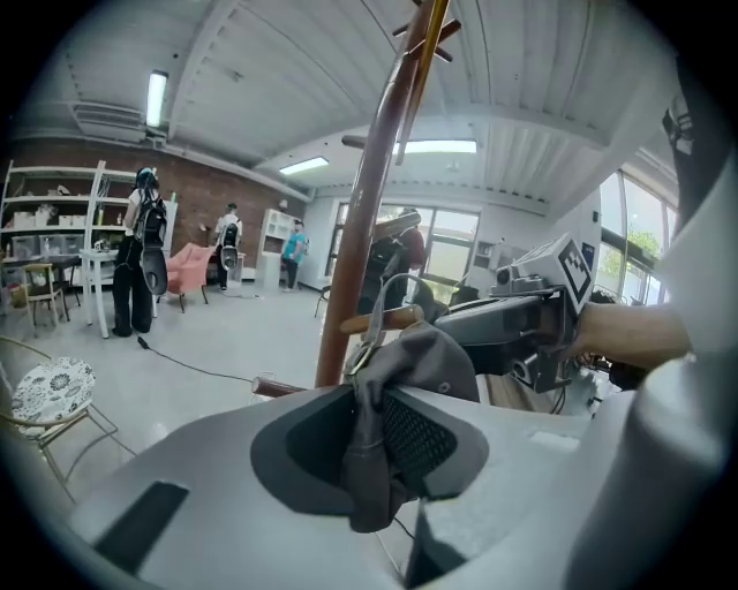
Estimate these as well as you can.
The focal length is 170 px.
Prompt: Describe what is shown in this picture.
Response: A fisheye view from a gripper shows a grey cap near its jaws beside a brown wooden stand, in a bright room with people, shelves and chairs.

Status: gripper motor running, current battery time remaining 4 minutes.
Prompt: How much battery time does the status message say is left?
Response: The status message says 4 minutes are left.

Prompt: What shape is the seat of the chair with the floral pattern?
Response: The seat is round.

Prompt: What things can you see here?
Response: There is a grey cap, a wooden stand, a pink armchair, a patterned chair, white shelves, windows and several people.

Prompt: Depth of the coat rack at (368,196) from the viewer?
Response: about 0.17 m

